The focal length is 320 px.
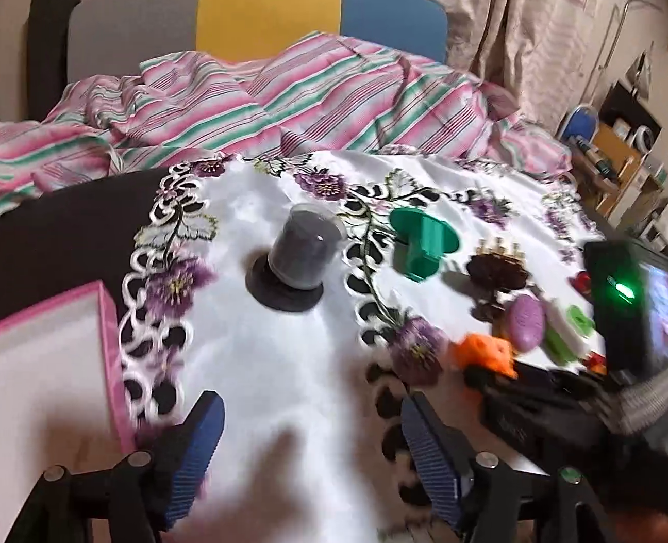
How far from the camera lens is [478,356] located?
20.5 cm

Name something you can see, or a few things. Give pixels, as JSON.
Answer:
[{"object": "pink box", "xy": [26, 404]}]

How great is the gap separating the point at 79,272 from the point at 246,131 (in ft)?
1.229

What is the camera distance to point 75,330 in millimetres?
175

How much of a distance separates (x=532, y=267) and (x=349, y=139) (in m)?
0.394

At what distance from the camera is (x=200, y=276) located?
227mm

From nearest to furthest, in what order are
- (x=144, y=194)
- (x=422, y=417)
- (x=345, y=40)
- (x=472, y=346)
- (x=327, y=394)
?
(x=422, y=417) < (x=327, y=394) < (x=472, y=346) < (x=144, y=194) < (x=345, y=40)

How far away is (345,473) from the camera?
15.4 cm

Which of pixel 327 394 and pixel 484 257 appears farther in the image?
pixel 484 257

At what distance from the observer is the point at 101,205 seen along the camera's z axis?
0.274 meters

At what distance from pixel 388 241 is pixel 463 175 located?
0.675 ft

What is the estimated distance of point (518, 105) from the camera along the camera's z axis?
556 millimetres

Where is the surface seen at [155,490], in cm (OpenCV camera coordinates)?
(-4.4, 5.3, 5.6)

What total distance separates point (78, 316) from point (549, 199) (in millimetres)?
719

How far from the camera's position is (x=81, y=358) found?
0.537 feet

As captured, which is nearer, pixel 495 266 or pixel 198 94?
pixel 495 266

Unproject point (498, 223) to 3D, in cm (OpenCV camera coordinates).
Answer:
(22.1, -7.0, 38.4)

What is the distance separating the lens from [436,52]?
80.3 centimetres
